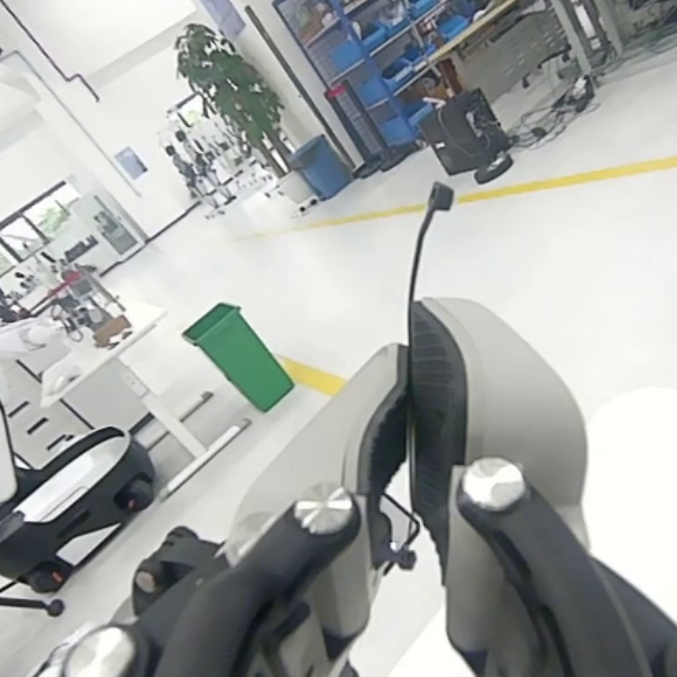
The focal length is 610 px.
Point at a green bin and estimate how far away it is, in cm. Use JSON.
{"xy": [223, 333], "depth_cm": 256.7}
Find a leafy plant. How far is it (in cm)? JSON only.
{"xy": [211, 67], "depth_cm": 521.0}
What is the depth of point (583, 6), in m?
3.908
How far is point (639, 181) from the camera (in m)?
2.497
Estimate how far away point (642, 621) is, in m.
0.074
